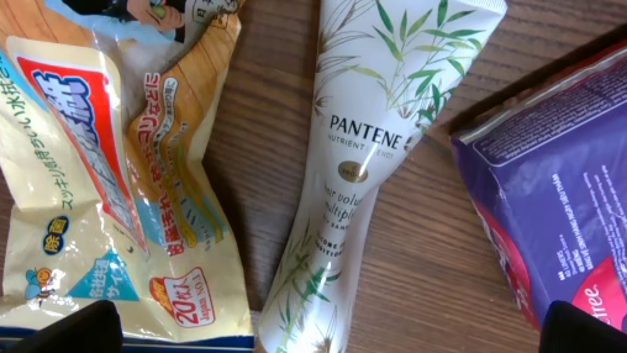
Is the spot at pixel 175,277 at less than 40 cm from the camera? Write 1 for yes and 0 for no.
1
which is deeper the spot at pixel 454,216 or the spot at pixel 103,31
The spot at pixel 454,216
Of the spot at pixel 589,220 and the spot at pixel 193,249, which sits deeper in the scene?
The spot at pixel 193,249
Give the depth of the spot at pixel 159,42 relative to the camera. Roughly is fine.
About 15 cm
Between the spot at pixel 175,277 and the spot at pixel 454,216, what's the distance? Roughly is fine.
About 15 cm
